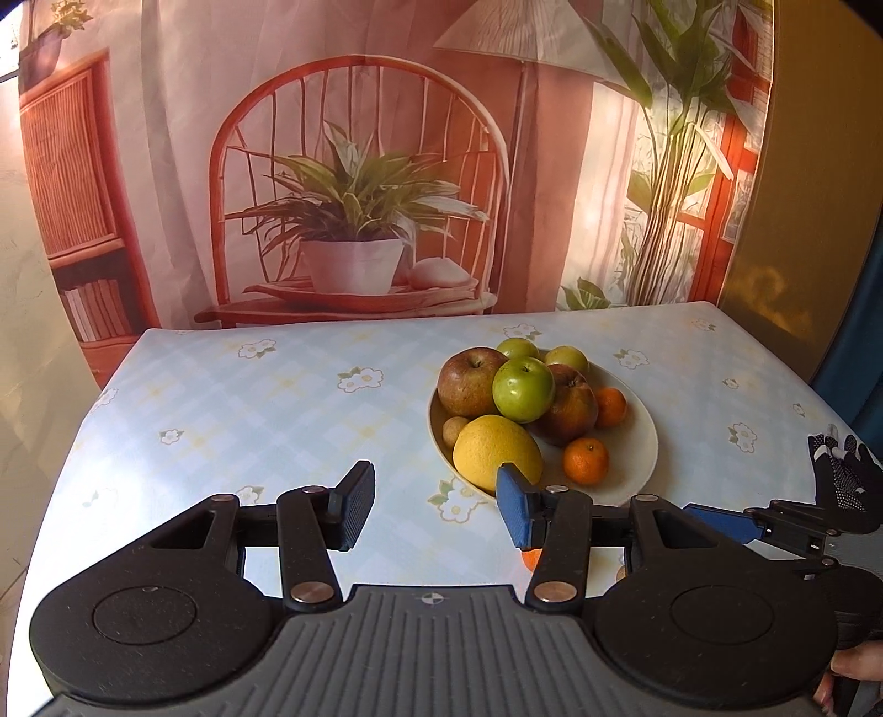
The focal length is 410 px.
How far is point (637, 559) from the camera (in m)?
0.069
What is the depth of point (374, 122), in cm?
43.3
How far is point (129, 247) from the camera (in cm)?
45.5
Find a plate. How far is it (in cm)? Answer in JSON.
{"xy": [633, 442], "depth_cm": 32.2}
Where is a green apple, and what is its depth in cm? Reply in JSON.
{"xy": [522, 381], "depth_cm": 27.6}
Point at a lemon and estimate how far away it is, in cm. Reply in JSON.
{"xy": [491, 442], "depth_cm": 26.4}
